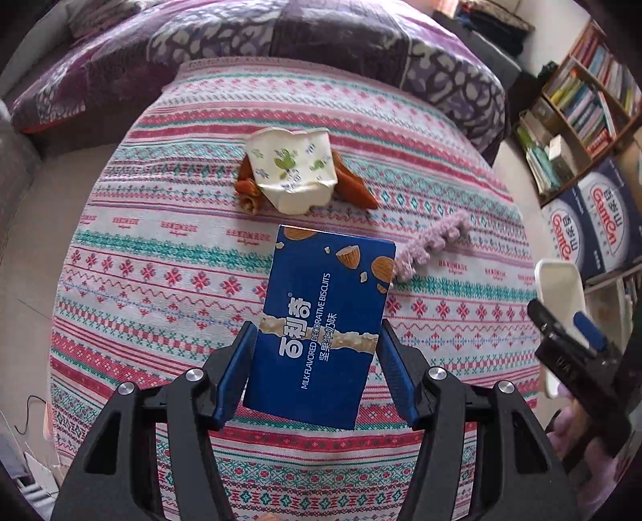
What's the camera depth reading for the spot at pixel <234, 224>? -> 219 millimeters
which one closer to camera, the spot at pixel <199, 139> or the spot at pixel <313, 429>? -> the spot at pixel <313, 429>
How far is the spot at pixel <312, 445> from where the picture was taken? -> 164 millimeters
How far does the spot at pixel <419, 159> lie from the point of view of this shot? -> 279 millimeters
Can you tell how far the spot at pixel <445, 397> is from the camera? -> 62 millimeters
